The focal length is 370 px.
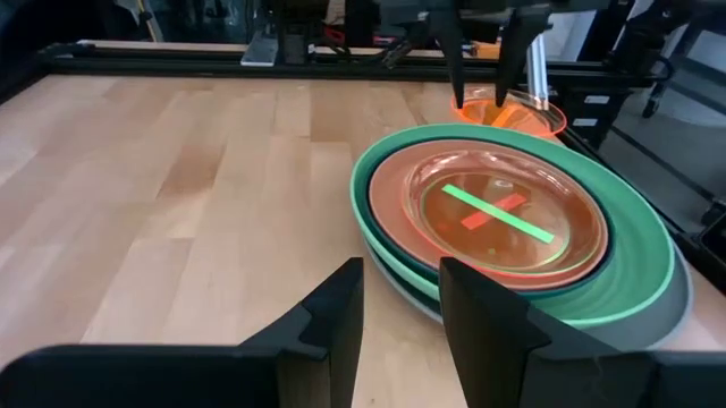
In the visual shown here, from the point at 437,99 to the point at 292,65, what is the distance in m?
0.241

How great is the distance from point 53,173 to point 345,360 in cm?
43.0

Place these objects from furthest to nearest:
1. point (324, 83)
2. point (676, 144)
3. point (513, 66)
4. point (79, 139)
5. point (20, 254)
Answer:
point (676, 144), point (324, 83), point (79, 139), point (513, 66), point (20, 254)

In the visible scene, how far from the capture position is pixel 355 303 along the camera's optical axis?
3.16 inches

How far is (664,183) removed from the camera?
2110 mm

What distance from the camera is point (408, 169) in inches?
13.32

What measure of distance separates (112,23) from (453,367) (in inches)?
92.18

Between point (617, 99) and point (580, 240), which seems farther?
point (617, 99)

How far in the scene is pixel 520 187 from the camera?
0.334 m

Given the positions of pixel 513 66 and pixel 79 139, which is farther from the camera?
pixel 79 139

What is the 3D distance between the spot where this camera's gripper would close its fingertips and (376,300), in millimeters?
173

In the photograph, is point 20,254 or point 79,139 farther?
point 79,139

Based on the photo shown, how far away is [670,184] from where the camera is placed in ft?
6.900

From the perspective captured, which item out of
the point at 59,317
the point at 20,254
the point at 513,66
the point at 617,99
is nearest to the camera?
the point at 59,317

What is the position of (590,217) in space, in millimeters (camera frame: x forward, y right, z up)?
(293, 180, -7)

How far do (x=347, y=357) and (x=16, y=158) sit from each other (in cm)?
48.2

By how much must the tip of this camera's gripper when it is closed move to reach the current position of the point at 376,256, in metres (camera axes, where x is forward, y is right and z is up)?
(0.177, -0.002, -0.019)

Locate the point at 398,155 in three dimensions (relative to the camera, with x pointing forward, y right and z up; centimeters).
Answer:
(35.0, 3.1, 5.0)

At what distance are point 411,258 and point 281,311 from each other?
99 millimetres

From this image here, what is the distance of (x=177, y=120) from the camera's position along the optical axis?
0.466 metres

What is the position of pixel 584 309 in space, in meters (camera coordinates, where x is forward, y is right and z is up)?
(0.251, 0.151, -0.070)

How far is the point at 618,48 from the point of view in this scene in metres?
0.676

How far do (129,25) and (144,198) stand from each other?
2215 millimetres

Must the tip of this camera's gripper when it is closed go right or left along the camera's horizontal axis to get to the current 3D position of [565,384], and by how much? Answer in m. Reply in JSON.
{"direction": "right", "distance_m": 0.017}

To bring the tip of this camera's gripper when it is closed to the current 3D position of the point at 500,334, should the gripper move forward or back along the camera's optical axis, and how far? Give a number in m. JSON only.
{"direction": "back", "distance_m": 0.042}

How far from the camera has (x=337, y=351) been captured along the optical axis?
0.208 feet

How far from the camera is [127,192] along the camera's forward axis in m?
0.351
